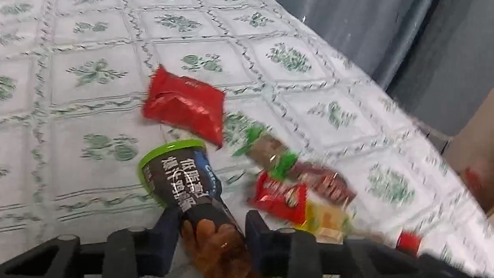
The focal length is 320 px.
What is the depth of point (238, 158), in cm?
23.0
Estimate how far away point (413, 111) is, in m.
1.069
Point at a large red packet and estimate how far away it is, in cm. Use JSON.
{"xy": [191, 104], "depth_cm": 22.5}
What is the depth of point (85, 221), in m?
0.171
